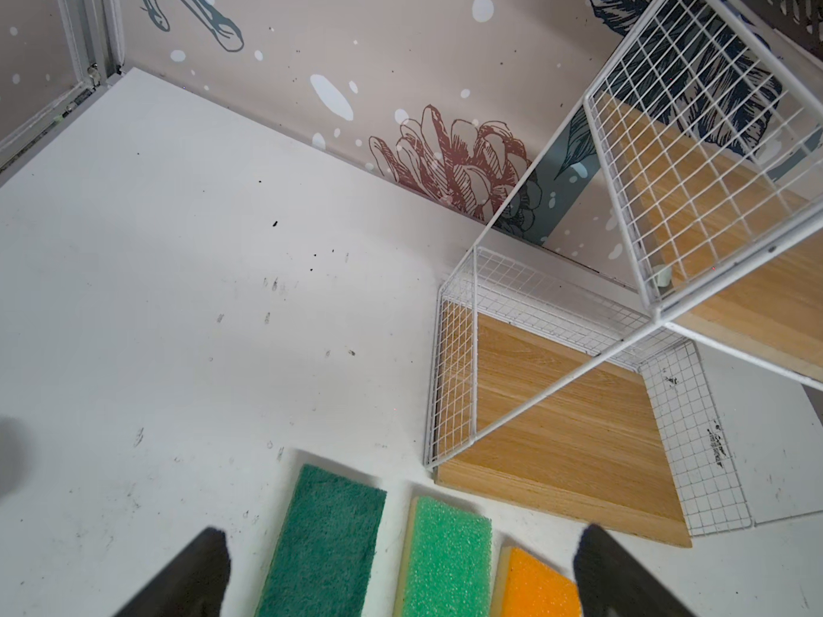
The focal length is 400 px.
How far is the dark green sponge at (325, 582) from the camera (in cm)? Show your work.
Physical size ≈ 6.6 cm
Opposite edges: (270, 565), (364, 595)
Size in the image = sqrt((364 - 270)^2 + (595 - 565)^2) = 99 px
Distance from the camera = focal length * physical size / size in the image = 400 * 6.6 / 99 = 26.7 cm
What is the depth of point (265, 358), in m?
0.352
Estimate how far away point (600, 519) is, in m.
0.383
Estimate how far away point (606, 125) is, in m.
0.272
